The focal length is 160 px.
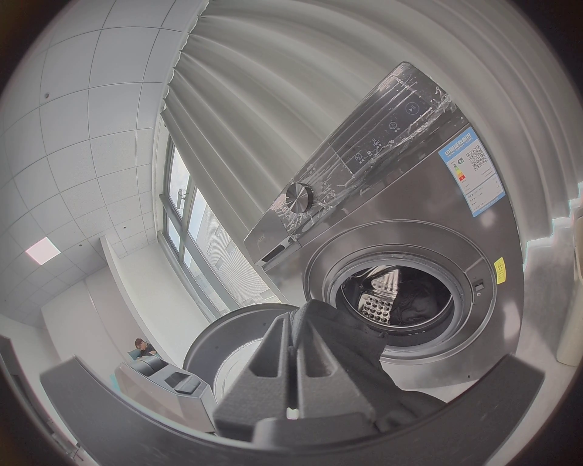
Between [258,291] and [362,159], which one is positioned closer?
[362,159]

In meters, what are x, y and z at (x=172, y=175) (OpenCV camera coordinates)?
(-1.899, -0.906, 2.044)

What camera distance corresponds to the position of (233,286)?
89.24 inches

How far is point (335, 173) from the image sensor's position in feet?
0.802

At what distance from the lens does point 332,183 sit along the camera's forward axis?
9.92 inches

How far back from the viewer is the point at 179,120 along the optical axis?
1.075m

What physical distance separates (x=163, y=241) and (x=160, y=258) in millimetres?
423

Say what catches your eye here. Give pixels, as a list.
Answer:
- cloth (358, 349)

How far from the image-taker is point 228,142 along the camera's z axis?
899 mm

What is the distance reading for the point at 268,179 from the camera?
2.767 ft

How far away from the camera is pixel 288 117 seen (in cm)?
69.6

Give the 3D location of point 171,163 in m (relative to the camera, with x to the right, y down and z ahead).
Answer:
(-1.829, -1.063, 1.913)

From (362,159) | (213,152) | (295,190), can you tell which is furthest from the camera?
(213,152)

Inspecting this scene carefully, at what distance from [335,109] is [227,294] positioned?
2.665 m

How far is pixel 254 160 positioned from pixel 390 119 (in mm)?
795

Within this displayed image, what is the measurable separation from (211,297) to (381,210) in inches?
147.76

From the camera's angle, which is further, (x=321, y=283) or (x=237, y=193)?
(x=237, y=193)

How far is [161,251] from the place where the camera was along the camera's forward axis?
3.134 m
